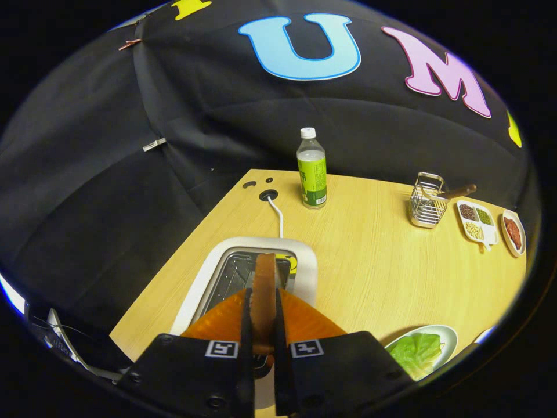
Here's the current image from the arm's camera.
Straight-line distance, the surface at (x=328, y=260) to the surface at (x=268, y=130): 488 millimeters.
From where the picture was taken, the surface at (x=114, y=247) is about 520 millimeters away.
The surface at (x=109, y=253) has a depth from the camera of 497 millimeters.
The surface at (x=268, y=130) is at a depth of 577 millimeters.
